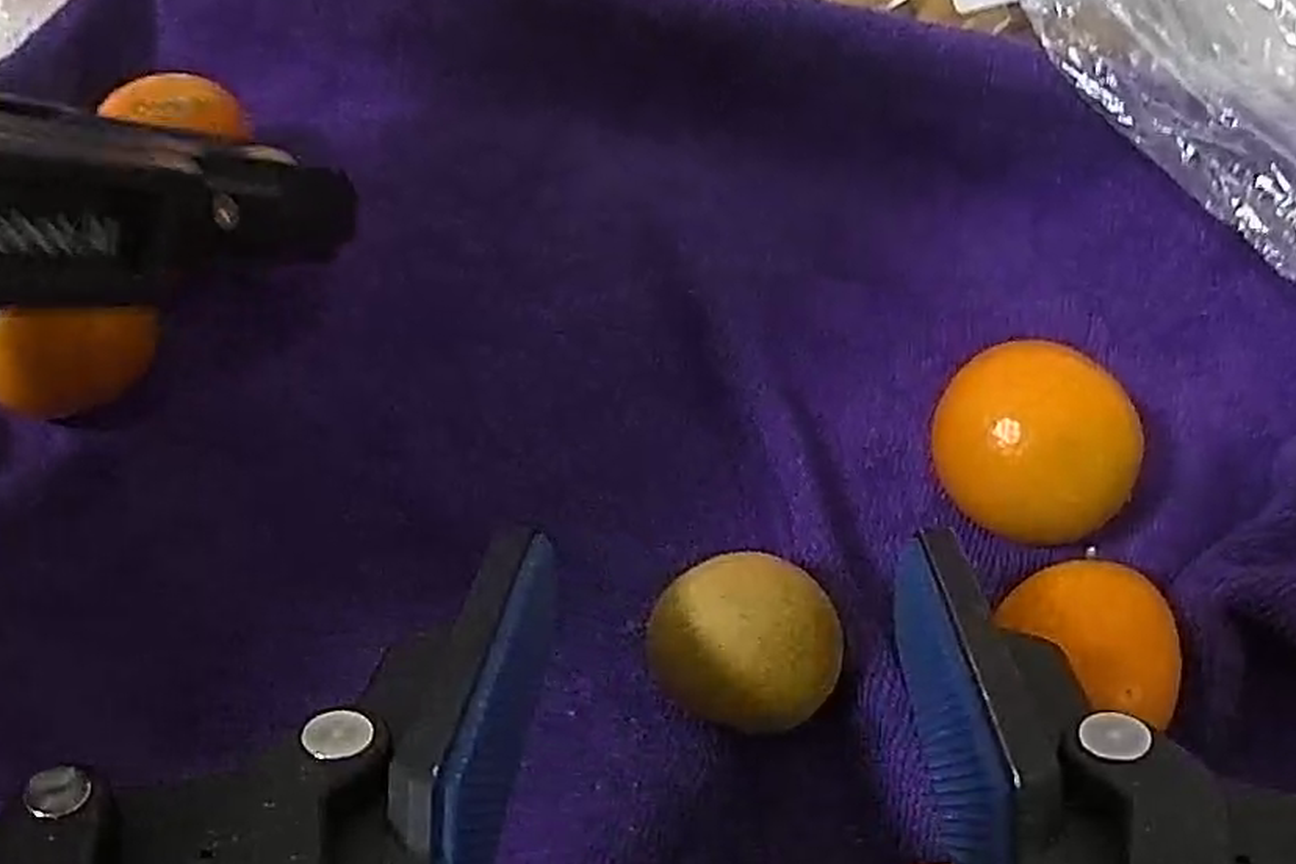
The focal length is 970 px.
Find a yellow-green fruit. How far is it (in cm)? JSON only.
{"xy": [745, 644], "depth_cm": 12.5}
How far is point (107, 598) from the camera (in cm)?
14.4
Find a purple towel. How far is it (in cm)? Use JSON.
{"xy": [675, 262], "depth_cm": 19.6}
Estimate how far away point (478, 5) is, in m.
0.219
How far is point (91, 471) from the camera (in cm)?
15.9
